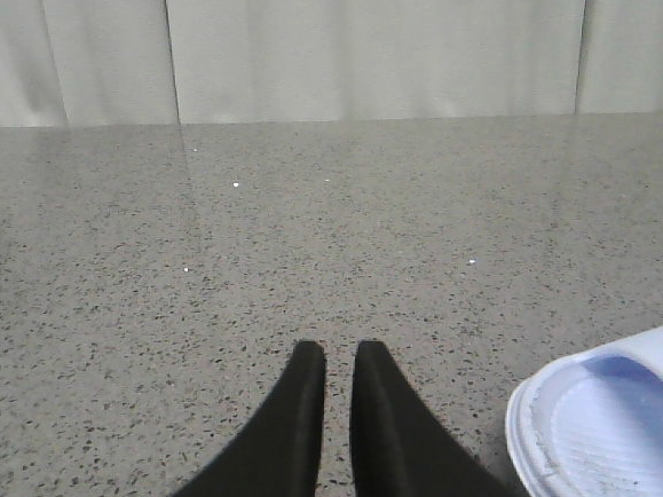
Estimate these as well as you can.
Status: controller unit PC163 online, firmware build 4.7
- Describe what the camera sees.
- The view looks across a wide speckled surface toward a pale, panelled backdrop. Two dark gripper fingers reach in from the bottom edge. At the lower right, part of a white object with a pale bluish inner area is in view, cut off by the edge of the photo.
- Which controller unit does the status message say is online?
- The controller unit that is online is PC163.
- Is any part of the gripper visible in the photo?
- Yes, two dark fingers.
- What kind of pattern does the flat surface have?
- It has a fine, granite-like speckle of grey, brown and dark flecks.
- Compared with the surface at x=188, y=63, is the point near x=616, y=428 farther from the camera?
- no
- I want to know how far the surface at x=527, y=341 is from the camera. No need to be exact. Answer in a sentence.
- The camera is 0.26 metres from the surface at x=527, y=341.
